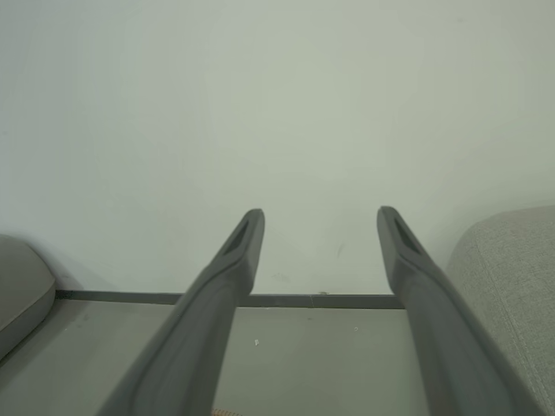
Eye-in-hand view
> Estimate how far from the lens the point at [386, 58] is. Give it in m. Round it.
0.41 meters
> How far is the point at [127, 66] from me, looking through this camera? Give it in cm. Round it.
56 centimeters
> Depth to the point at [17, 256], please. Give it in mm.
953 millimeters
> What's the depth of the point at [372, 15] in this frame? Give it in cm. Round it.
39 centimeters
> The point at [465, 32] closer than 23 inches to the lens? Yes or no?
yes
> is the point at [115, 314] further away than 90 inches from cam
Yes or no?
no
